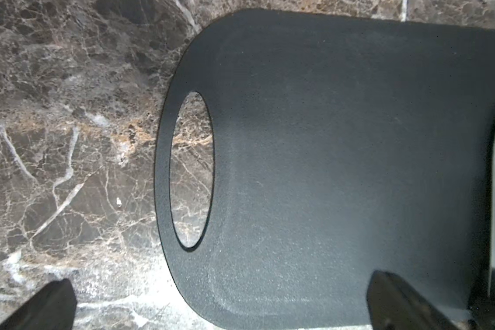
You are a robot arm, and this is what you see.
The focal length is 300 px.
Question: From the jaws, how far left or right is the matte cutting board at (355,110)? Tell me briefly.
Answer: I'd say 105 mm to the right.

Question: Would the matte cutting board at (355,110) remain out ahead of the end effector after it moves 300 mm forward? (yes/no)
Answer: no

